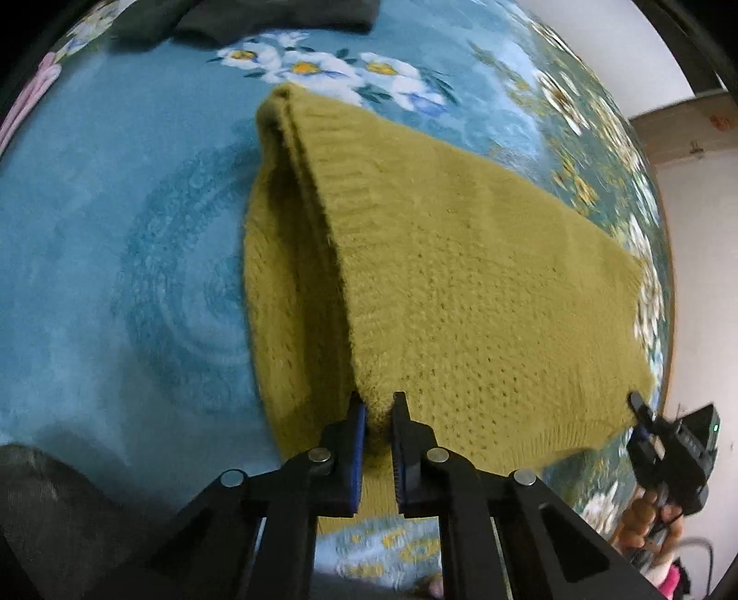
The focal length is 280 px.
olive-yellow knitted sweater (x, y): <460, 286>
